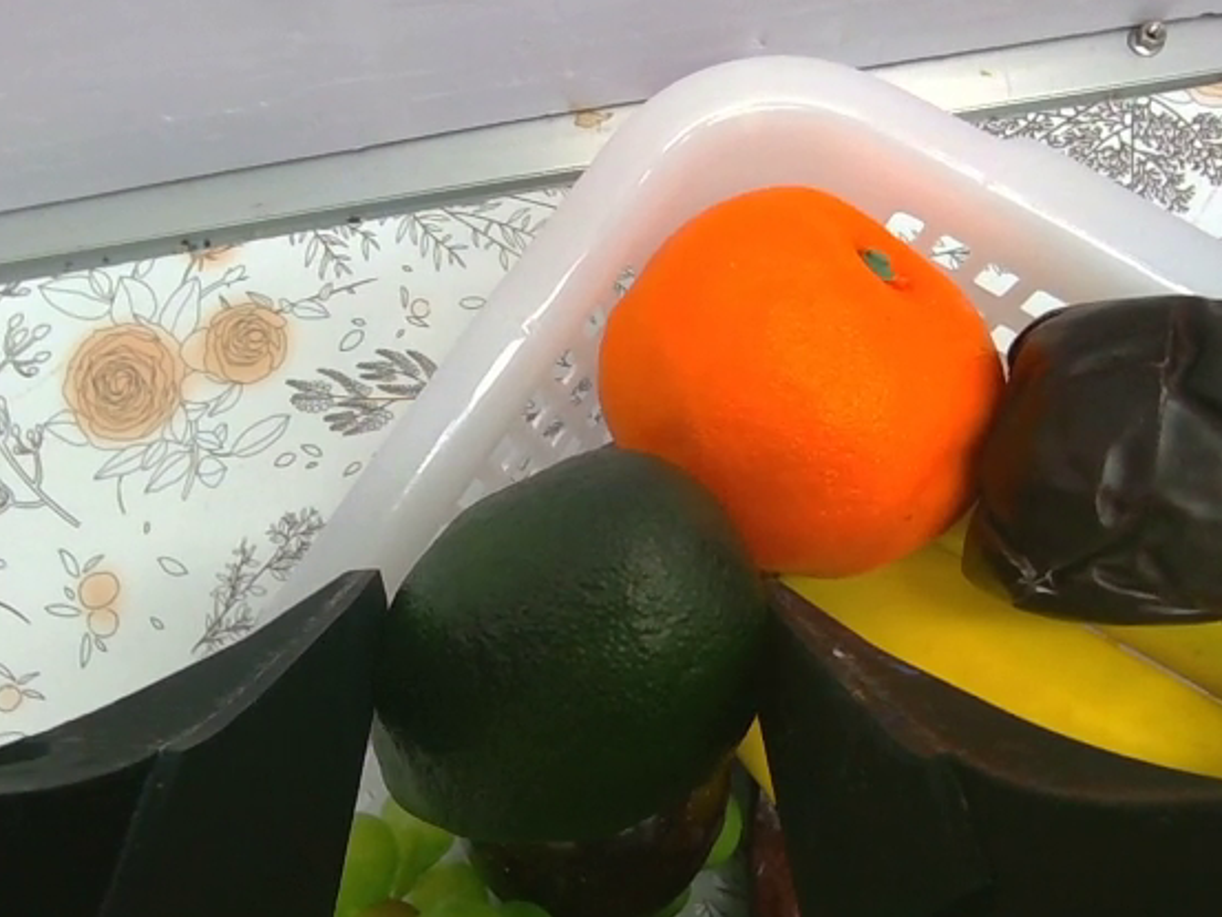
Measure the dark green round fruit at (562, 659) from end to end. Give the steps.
Physical size: about 6.6 cm
Endpoints: (376, 753), (752, 565)
Apparent size = sqrt((752 - 376)^2 + (753 - 565)^2) = 420 px
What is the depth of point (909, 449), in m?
0.135
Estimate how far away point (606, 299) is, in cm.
16.3
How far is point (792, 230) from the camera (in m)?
0.146
